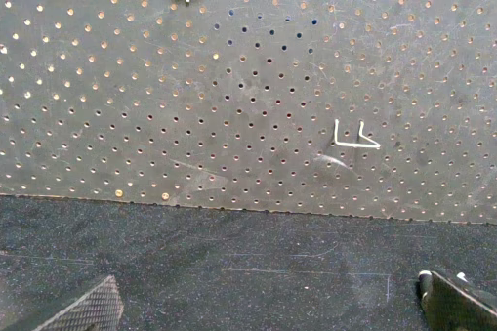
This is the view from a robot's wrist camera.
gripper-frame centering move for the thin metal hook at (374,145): 10.1 cm right; 4.8 cm down
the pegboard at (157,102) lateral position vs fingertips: 12.4 cm left
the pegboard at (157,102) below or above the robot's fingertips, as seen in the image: above
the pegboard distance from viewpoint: 31.9 cm
